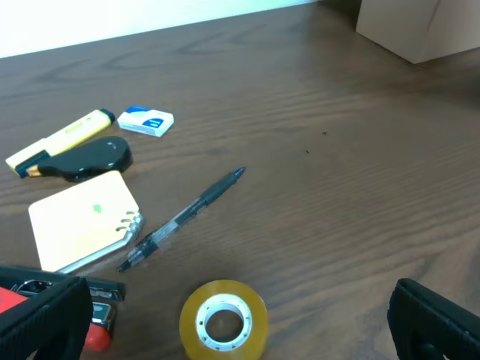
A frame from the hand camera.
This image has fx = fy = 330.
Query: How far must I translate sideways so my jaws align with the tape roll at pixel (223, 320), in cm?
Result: 0.9 to the left
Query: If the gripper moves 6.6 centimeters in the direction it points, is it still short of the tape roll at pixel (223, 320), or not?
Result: Yes
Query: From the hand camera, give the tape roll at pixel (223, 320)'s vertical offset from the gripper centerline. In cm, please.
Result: 10.8 down
